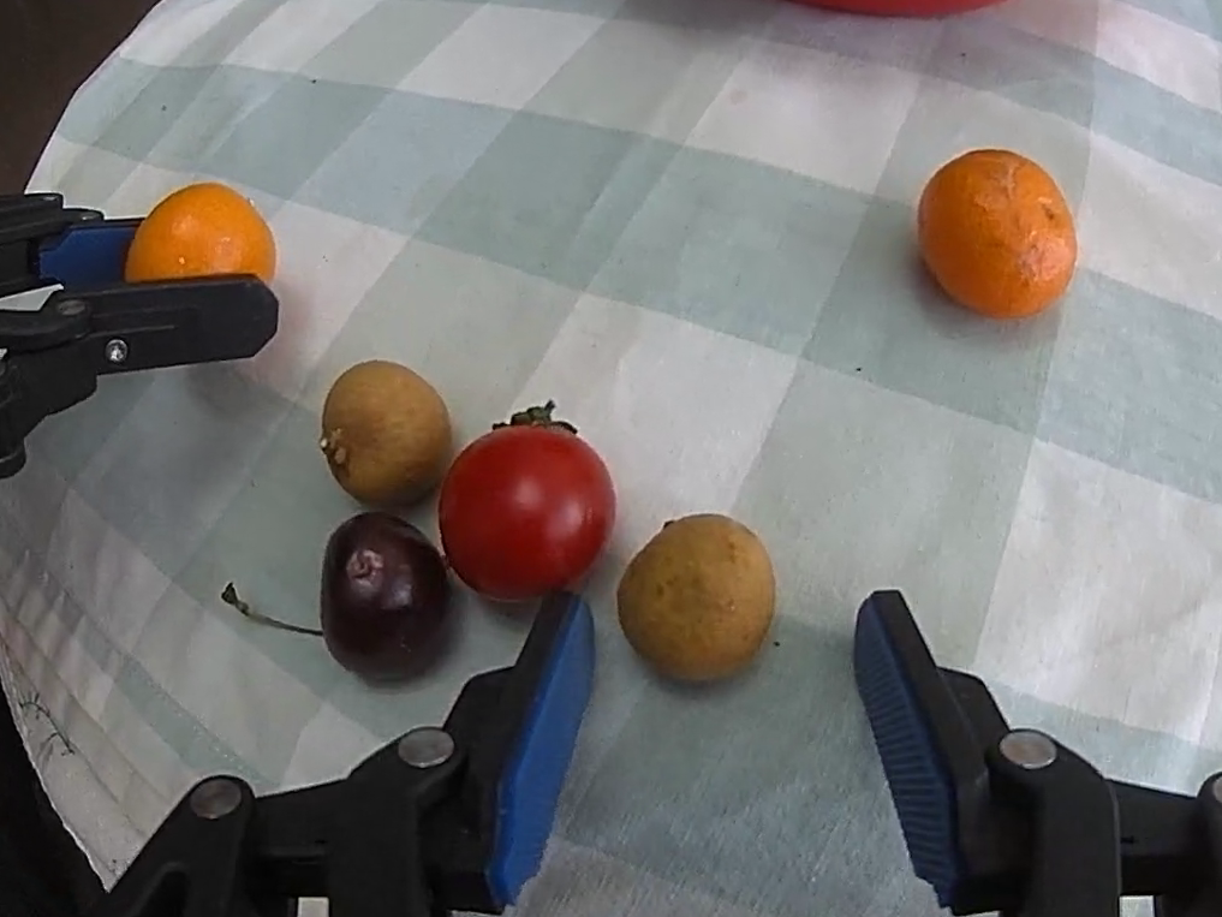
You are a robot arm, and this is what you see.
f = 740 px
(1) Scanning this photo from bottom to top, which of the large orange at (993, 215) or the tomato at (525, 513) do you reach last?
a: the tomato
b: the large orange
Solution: b
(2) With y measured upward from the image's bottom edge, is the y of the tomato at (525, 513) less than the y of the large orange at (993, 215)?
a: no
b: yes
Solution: b
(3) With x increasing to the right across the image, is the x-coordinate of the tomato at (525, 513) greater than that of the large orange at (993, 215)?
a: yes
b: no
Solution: b
